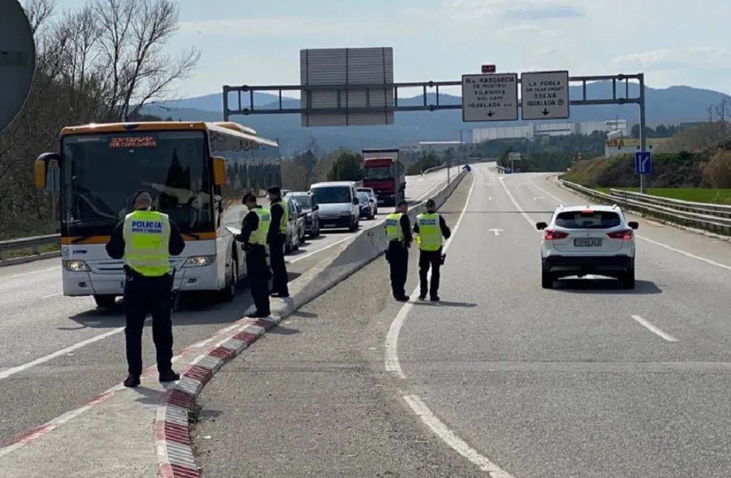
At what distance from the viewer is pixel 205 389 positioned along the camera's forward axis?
1104 centimetres

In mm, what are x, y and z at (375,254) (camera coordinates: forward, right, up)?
(31391, 274, -428)

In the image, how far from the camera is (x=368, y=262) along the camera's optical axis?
2942cm

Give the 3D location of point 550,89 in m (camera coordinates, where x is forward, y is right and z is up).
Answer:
(53.56, 8.51, 6.87)

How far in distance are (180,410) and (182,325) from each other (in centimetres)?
739

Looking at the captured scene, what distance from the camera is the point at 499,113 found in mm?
53969

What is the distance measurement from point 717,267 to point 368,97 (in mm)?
30106

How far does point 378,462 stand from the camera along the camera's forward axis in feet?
26.1

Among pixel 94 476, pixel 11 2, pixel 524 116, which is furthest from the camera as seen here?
pixel 524 116

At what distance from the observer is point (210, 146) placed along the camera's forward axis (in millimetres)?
18844

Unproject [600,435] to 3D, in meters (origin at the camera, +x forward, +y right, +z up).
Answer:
(8.68, 1.76, -1.46)

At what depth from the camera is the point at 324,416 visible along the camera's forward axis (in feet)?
31.6

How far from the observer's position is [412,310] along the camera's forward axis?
18094 millimetres

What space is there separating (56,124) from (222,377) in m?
47.8

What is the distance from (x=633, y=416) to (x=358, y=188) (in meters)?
57.1

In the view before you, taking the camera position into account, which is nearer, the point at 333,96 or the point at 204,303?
the point at 204,303

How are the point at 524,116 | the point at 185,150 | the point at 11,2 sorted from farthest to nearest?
the point at 524,116
the point at 185,150
the point at 11,2

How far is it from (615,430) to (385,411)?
6.50 ft

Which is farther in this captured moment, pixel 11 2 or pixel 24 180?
pixel 24 180

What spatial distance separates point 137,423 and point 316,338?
621 cm

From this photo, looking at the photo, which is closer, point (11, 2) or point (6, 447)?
point (11, 2)

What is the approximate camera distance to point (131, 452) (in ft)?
25.5

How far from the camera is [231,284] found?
20.3 meters
